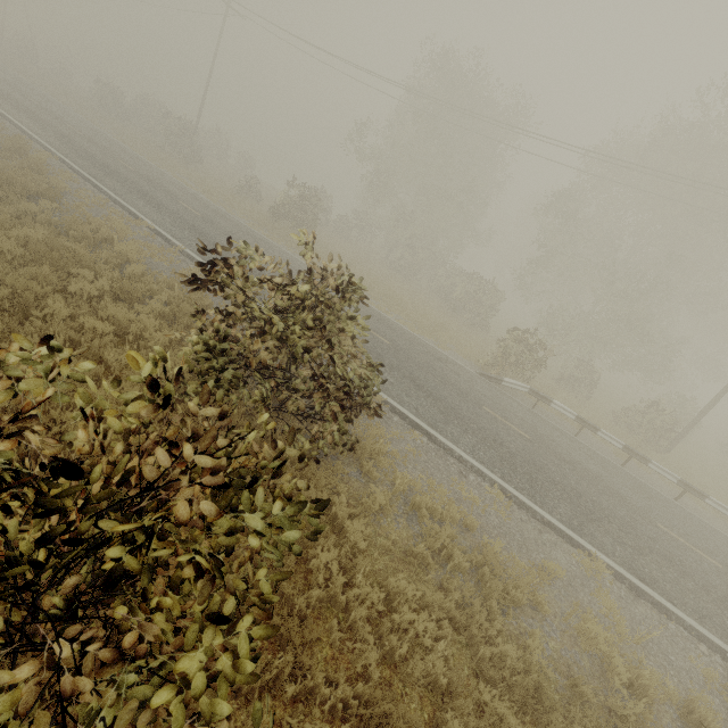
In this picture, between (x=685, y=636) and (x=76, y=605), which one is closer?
(x=76, y=605)

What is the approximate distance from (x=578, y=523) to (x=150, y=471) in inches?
395

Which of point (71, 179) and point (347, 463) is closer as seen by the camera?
point (347, 463)

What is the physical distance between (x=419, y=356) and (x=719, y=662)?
10.5 metres

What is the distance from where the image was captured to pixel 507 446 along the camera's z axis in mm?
10742

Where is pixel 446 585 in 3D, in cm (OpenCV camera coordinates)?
(132, 354, 582)

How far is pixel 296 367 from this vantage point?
6.03 m

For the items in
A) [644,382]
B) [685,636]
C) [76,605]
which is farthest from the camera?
[644,382]

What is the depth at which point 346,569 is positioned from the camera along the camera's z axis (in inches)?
217

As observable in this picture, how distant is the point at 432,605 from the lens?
5375mm

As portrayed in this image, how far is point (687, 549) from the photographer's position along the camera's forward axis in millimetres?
10109

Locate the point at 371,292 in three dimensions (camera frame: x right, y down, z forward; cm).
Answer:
(42, -406, 2080)

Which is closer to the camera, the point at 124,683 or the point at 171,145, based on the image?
the point at 124,683

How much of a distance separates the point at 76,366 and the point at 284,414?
558cm

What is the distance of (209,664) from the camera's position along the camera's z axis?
2035 millimetres

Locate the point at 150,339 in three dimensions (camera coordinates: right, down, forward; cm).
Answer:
(-444, -51, 757)

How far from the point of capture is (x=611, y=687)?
18.3ft

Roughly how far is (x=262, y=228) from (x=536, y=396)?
18596 mm

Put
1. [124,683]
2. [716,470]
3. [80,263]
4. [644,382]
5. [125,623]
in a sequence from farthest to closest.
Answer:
[644,382] > [716,470] > [80,263] > [125,623] > [124,683]

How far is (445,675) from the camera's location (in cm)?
458

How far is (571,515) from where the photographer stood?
9047 millimetres
